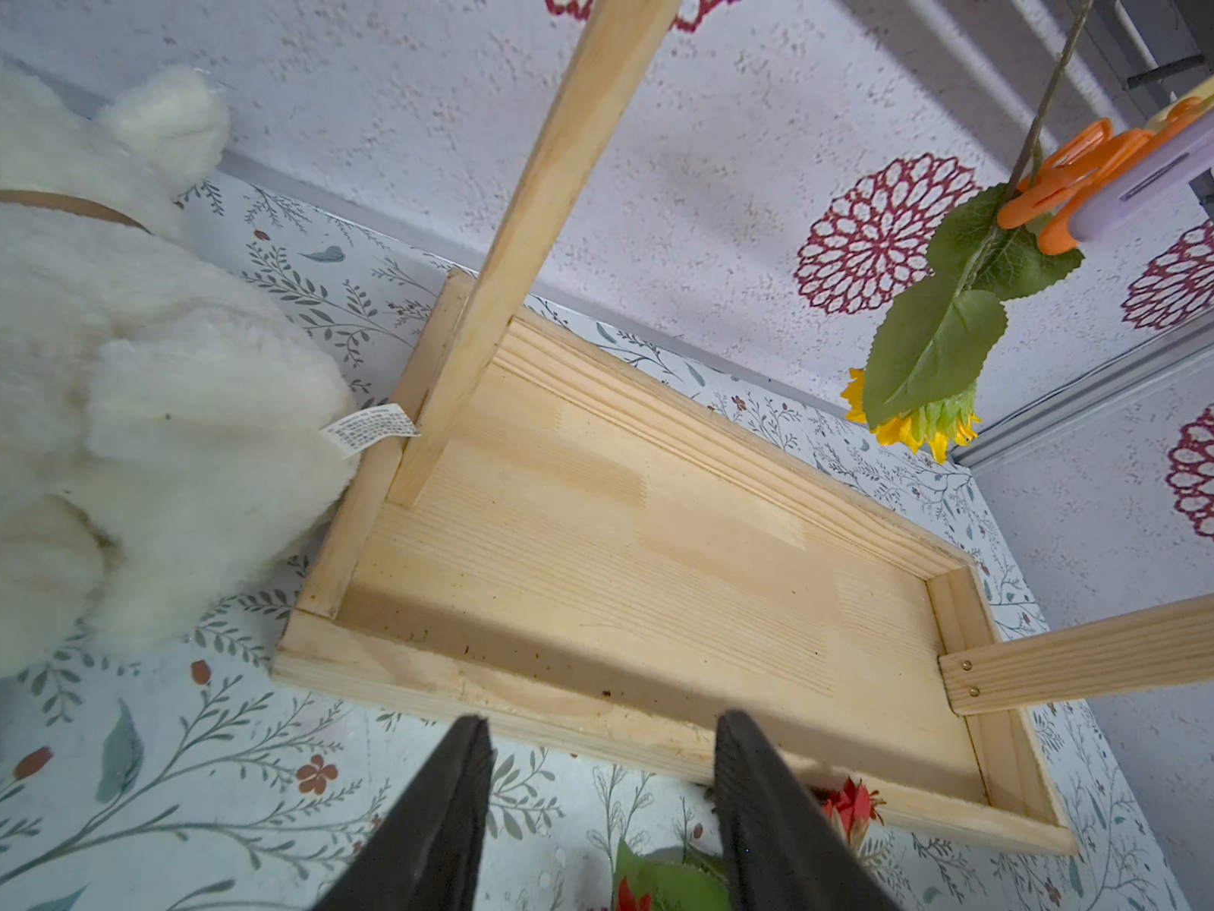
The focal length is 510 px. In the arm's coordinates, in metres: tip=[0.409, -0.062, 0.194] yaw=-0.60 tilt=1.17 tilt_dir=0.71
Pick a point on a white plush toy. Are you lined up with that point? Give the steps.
White plush toy: at (80, 394)
Where the gripper would land, going straight down: (401, 802)
Gap right in the picture ≈ -0.127 m
Gap up in the picture ≈ 0.080 m
Picture right, in the arm's axes = (cos(yaw), sin(yaw)) = (cos(-0.60), sin(-0.60)) = (0.825, -0.565)
Picture up, in the arm's axes = (-sin(yaw), cos(yaw)) = (0.565, 0.825)
Move = gap right × picture right + gap up × picture up = -0.127 × (0.825, -0.565) + 0.080 × (0.565, 0.825) = (-0.060, 0.138) m
Goal = tip + move = (0.409, -0.062) + (-0.060, 0.138) = (0.349, 0.076) m
Length of the move = √((-0.060)² + 0.138²) = 0.150 m
Lined up (within 0.02 m)? 0.150 ≥ 0.02, so no
